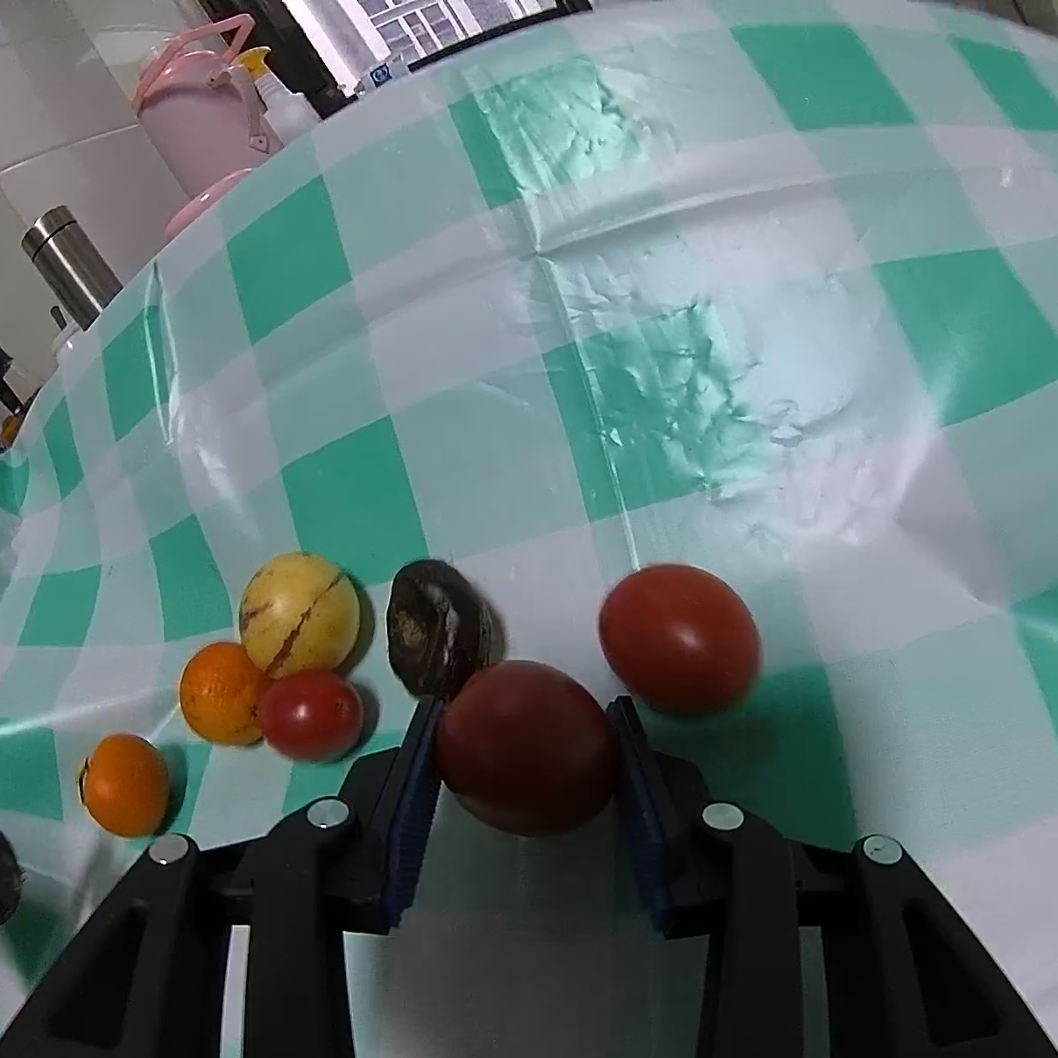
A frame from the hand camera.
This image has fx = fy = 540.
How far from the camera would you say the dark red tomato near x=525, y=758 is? 9.7 cm.
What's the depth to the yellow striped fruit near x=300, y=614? 16.1 cm.
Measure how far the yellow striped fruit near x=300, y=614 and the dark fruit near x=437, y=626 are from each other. 5.1 cm.
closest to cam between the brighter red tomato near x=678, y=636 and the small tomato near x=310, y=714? The brighter red tomato.
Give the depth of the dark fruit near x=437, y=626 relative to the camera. 14.3 cm.
